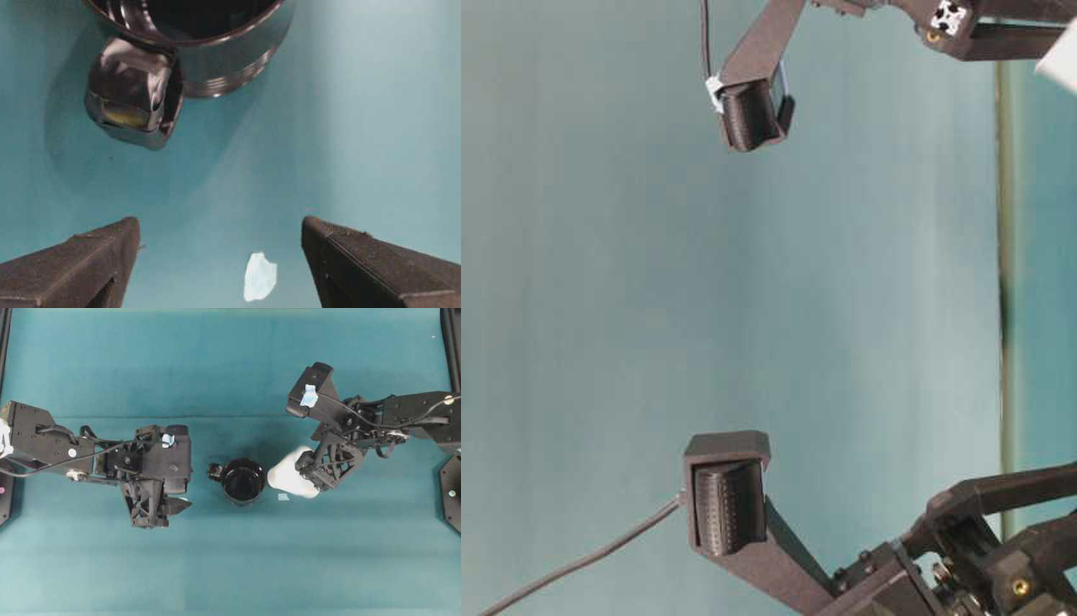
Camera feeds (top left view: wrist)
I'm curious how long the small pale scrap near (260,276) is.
Around 1.8 cm.
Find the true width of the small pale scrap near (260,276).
Around 1.2 cm.
